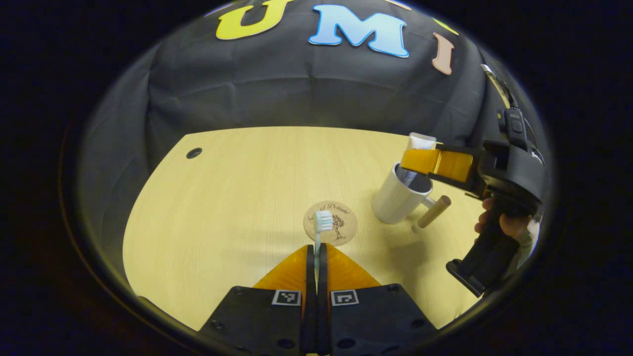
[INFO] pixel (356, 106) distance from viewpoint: 0.532 meters
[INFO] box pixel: box not found
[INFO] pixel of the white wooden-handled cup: (401, 196)
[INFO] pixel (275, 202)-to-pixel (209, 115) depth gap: 0.184 meters
